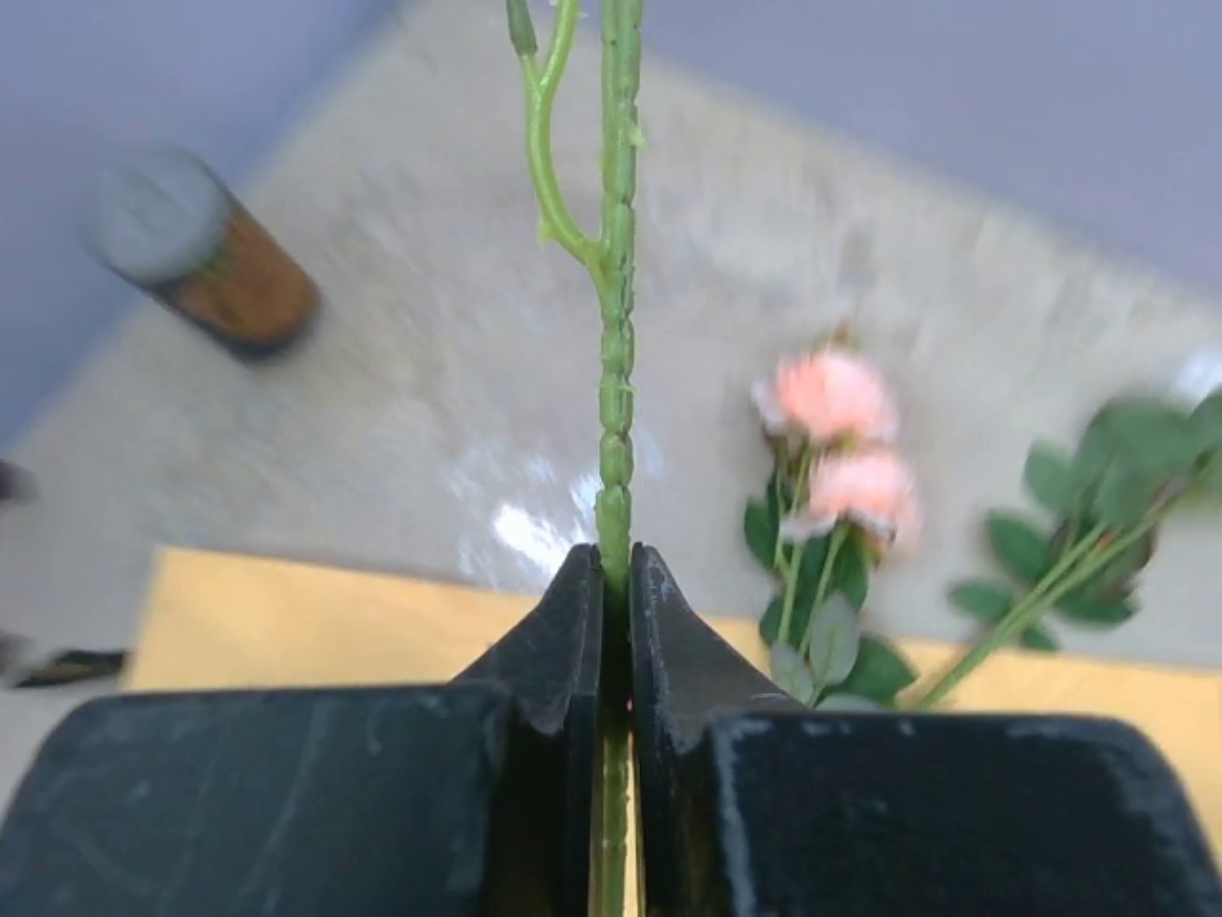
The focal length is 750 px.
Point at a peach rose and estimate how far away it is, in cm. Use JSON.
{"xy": [833, 396], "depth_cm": 35.2}
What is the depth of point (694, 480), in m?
0.422
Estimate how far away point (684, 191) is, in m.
0.480
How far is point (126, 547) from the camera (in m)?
0.449
